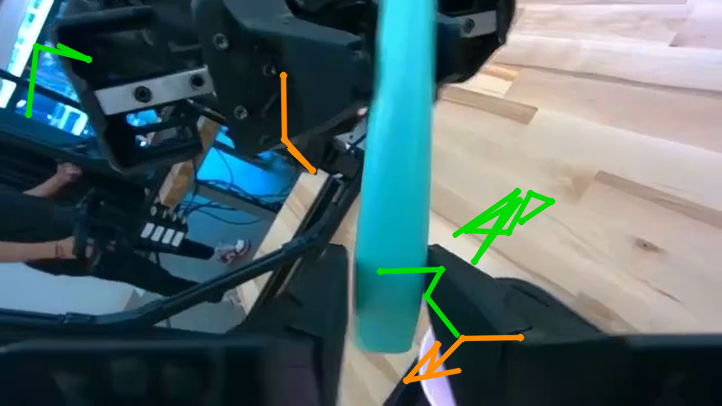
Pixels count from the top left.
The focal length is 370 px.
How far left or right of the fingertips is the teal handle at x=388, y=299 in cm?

Left by 0.3 centimeters

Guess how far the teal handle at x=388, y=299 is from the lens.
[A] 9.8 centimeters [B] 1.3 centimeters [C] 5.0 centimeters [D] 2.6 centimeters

A

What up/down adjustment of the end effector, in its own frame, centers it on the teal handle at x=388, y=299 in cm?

Down by 0.3 centimeters

